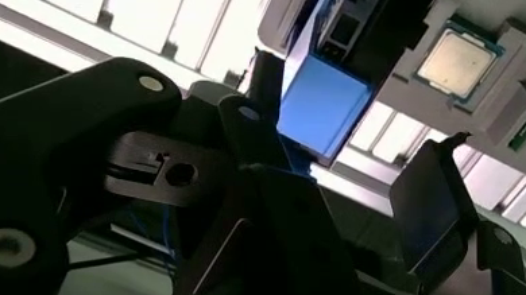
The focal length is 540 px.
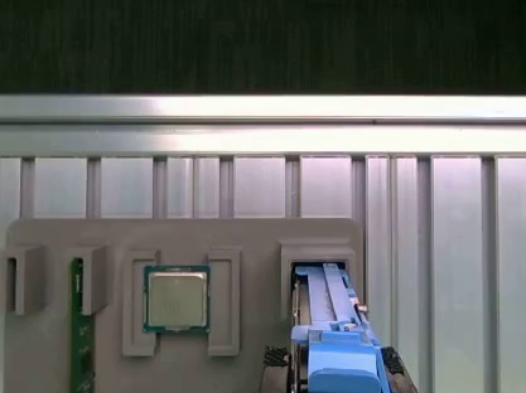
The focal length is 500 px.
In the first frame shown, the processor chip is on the right.
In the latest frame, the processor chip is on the left.
